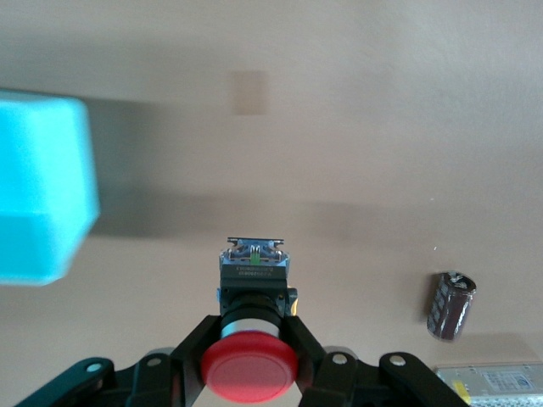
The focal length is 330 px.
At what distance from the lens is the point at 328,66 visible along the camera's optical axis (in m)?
0.226

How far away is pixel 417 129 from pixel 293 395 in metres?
0.220

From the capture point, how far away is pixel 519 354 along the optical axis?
36.5 cm

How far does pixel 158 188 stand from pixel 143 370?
172 mm

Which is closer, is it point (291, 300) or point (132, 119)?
point (291, 300)

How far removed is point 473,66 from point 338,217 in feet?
0.479

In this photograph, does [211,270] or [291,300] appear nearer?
[291,300]

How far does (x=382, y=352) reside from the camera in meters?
0.349

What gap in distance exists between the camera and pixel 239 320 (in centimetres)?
13.5

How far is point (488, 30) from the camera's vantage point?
0.222 metres

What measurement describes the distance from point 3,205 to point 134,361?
190 millimetres

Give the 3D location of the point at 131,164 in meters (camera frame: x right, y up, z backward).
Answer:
(-0.107, 0.032, -0.246)

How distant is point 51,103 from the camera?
197 mm

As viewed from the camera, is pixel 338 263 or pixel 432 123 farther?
pixel 338 263

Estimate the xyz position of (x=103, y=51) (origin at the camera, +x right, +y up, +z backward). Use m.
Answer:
(-0.111, 0.102, -0.213)

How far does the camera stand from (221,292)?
156mm

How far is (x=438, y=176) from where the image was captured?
10.47 inches
